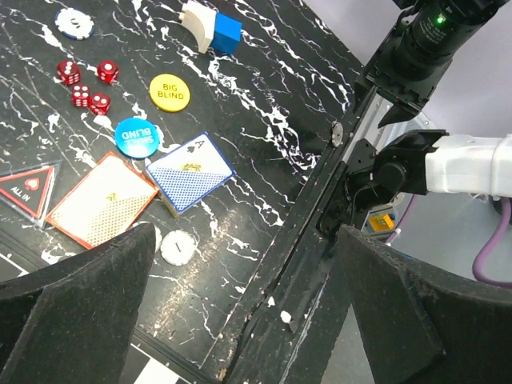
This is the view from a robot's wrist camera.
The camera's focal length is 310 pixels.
From the end effector fingertips to the thin poker chip at (75, 24) it is 366 mm.
Projected onto the approach axis, the distance from the fingertips to the red die at (68, 71) comes to 232 mm.
Lining my fingers up with the red die at (68, 71) takes a sideways move of 194 mm to the left.
